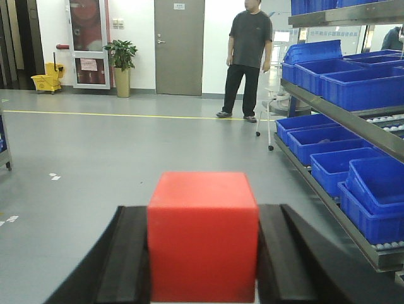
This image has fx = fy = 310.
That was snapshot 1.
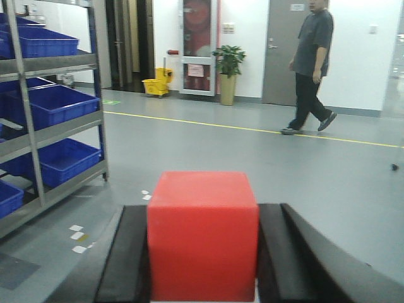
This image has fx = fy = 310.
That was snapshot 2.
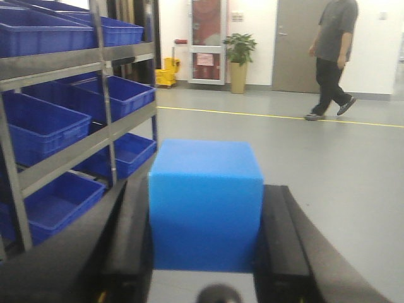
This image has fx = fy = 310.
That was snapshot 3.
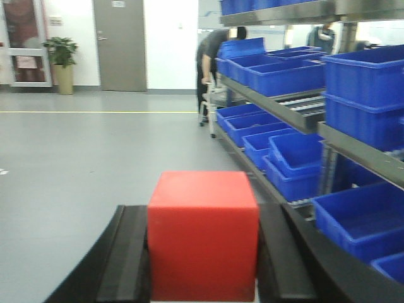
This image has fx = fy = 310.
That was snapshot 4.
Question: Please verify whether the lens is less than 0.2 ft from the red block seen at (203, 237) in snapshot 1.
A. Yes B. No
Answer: B.

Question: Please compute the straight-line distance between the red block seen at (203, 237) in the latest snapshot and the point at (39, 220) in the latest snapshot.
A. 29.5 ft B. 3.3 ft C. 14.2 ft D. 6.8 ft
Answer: D.

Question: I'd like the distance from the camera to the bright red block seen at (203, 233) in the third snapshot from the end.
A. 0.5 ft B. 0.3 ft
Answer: B.

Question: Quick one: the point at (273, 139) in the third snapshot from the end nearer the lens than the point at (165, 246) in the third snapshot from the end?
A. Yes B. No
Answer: B.

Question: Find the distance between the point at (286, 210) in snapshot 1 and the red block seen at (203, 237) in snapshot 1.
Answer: 0.1 ft

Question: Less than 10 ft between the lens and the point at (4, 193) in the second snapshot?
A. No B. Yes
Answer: B.

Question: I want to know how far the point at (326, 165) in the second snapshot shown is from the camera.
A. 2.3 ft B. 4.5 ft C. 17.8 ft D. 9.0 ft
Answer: D.

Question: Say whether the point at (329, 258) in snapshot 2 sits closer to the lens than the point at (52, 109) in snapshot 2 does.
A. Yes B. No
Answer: A.

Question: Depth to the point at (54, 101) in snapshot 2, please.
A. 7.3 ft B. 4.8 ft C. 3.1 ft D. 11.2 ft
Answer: A.

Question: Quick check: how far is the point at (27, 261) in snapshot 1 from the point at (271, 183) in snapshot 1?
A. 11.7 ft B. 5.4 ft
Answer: B.

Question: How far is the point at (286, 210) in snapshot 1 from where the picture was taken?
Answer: 0.3 ft

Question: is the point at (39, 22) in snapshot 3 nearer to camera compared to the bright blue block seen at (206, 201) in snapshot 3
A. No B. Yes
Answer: A.

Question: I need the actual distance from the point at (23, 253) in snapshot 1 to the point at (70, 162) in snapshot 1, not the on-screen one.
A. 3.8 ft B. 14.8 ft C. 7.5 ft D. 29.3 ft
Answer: A.

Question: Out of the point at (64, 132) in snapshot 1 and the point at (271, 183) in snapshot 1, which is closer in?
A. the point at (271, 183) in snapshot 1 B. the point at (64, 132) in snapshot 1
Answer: A.

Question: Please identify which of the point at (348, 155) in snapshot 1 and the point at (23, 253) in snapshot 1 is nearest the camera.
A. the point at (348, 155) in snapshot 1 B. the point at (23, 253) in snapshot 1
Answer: B.

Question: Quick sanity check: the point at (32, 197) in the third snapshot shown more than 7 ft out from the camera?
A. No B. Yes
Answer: A.

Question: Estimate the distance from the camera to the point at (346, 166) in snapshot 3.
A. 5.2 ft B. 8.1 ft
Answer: B.

